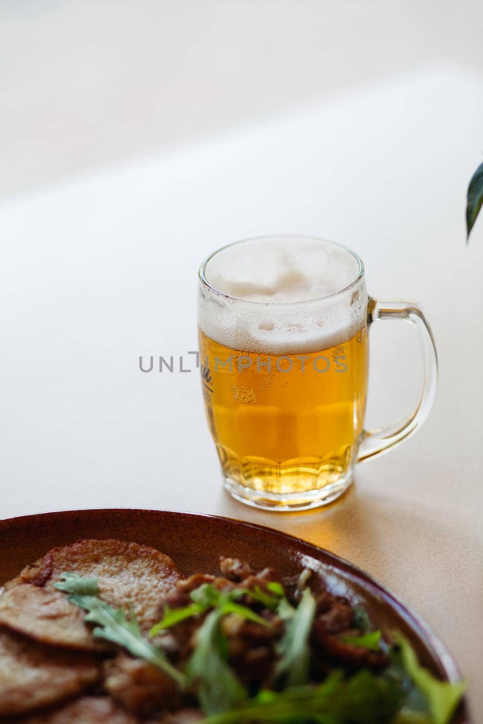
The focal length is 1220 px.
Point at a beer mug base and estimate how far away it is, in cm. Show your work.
Location: (289, 497)
Opposite edges: (231, 496), (349, 486)
Size in pixels = √((349 − 231)² + (496 − 486)²) = 118 px
Actual size ≈ 5.8 cm
Depth = focal length × actual size ÷ size in pixels = 1220 × 5.8 ÷ 118 = 60.0 cm
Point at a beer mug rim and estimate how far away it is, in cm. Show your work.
Location: (275, 238)
Opposite edges: (198, 270), (363, 267)
Size in pixels = √((363 − 198)² + (270 − 267)²) = 165 px
Actual size ≈ 7.8 cm
Depth = focal length × actual size ÷ size in pixels = 1220 × 7.8 ÷ 165 = 57.7 cm
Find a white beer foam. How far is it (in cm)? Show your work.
Location: (282, 296)
Opposite edges: (200, 299), (365, 293)
Size in pixels = √((365 − 200)² + (299 − 293)²) = 165 px
Actual size ≈ 7.8 cm
Depth = focal length × actual size ÷ size in pixels = 1220 × 7.8 ÷ 165 = 57.7 cm
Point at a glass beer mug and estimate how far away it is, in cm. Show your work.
Location: (294, 369)
Opposite edges: (283, 236), (305, 507)
Size in pixels = √((305 − 283)² + (507 − 236)²) = 272 px
Actual size ≈ 13.0 cm
Depth = focal length × actual size ÷ size in pixels = 1220 × 13.0 ÷ 272 = 58.3 cm
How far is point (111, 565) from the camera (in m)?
0.53
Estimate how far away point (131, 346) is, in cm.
75.7
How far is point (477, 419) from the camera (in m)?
0.67
